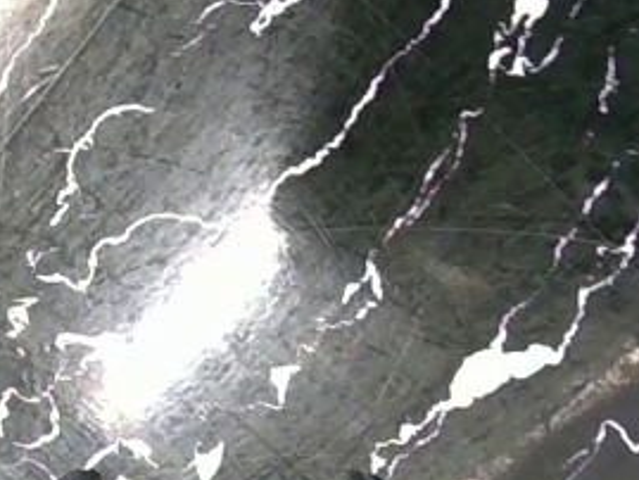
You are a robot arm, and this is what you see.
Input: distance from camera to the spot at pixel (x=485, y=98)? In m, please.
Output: 0.217
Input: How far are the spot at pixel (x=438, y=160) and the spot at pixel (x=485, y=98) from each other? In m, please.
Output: 0.017
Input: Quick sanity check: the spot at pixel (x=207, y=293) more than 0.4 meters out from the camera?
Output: no
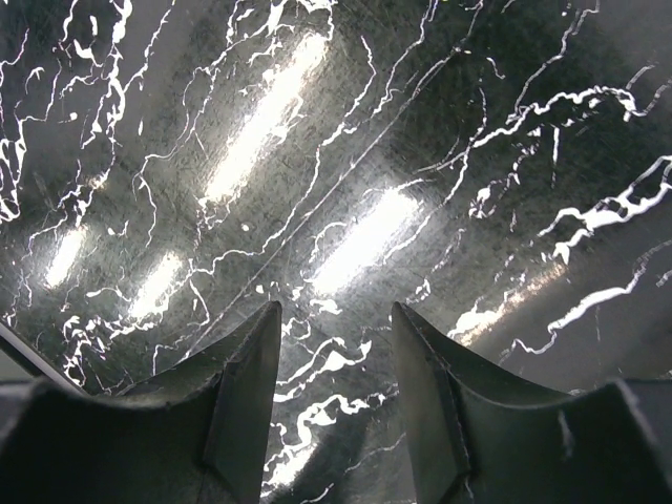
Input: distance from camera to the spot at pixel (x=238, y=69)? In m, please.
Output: 0.255
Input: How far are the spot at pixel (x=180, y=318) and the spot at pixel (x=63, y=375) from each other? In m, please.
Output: 0.189
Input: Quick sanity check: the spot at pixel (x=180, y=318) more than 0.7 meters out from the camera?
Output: no
